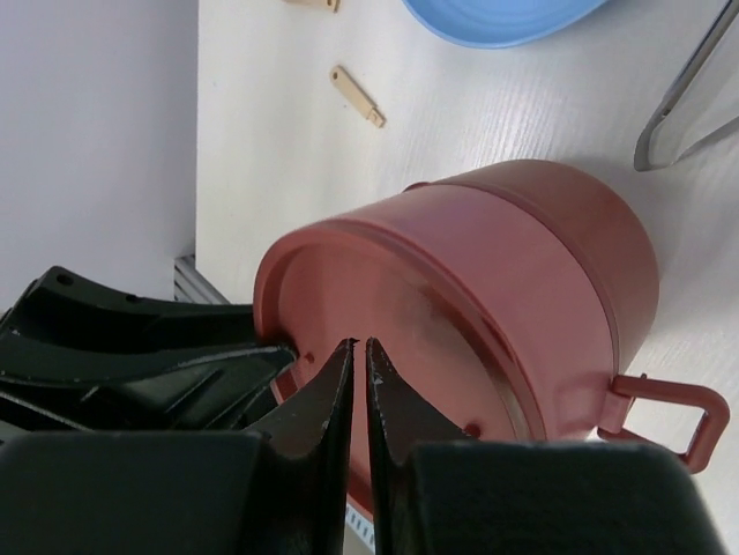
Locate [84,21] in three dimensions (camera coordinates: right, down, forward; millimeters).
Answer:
(-323, -294, 507)

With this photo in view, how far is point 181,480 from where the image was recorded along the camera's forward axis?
0.032 m

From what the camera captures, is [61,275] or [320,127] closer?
[61,275]

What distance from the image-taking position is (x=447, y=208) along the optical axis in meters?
0.163

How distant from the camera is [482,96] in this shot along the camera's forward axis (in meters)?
0.297

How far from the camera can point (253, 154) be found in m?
0.505

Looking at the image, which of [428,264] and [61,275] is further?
[61,275]

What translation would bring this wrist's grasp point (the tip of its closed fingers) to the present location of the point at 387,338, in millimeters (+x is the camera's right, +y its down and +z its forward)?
(11, 2, 30)

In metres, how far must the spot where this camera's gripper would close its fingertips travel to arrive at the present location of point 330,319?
0.057

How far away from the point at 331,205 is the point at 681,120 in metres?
0.282

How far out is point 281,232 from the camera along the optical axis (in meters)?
0.502

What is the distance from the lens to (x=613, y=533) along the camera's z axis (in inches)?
1.17

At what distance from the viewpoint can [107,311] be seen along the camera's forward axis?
0.224 metres

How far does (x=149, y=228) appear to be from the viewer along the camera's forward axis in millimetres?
677

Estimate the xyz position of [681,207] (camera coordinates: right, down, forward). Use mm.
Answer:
(163, -38, 233)

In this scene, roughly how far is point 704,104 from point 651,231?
0.066m

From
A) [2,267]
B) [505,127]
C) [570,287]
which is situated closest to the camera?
[570,287]

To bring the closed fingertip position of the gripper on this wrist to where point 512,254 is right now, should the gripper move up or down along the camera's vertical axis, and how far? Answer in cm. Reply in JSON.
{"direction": "up", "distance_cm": 2.9}

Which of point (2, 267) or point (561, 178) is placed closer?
point (561, 178)

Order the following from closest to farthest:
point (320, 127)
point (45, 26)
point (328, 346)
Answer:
point (328, 346) < point (320, 127) < point (45, 26)

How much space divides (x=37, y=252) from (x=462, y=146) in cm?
57.0

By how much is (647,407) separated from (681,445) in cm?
2.6

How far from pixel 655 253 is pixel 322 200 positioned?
0.934ft

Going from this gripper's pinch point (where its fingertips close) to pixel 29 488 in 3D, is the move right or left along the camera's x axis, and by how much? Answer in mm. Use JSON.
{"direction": "left", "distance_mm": 20}

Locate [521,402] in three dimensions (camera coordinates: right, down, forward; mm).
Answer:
(43, 34, 128)

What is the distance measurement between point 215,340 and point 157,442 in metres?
0.224

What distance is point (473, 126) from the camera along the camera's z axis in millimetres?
306
